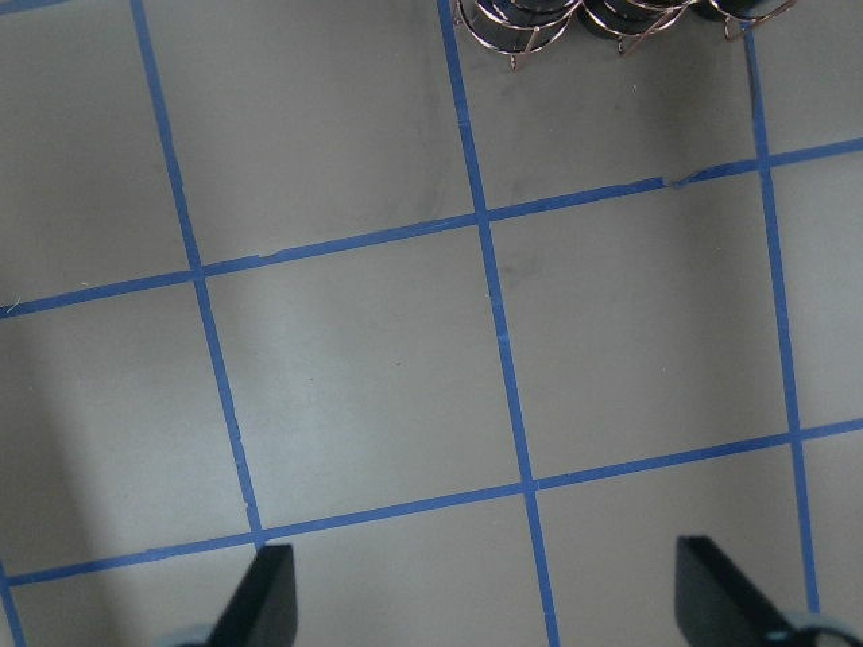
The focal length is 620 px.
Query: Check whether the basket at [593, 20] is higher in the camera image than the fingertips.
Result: Yes.
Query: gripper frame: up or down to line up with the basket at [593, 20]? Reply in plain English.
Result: For pointing at the basket at [593, 20], the required vertical shift in the gripper's frame is up.
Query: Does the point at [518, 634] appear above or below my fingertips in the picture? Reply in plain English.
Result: The point at [518, 634] appears below the fingertips in the picture.
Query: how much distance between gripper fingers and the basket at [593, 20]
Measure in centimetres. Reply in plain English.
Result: Straight-line range from the fingertips to the basket at [593, 20]: 42.4 cm.
